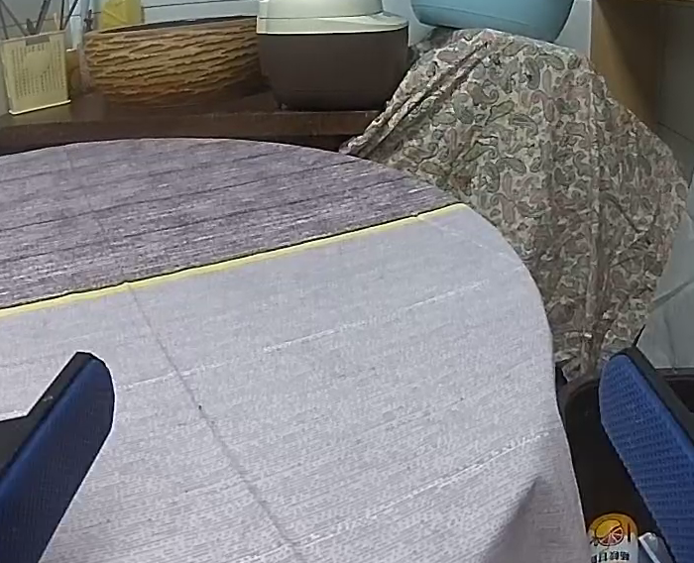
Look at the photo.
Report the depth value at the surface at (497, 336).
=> 13.8 in.
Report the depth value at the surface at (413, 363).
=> 13.1 in.
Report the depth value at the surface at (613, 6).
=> 47.3 in.
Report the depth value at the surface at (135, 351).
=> 13.5 in.
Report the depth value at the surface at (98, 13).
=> 49.4 in.
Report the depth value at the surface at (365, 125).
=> 36.4 in.
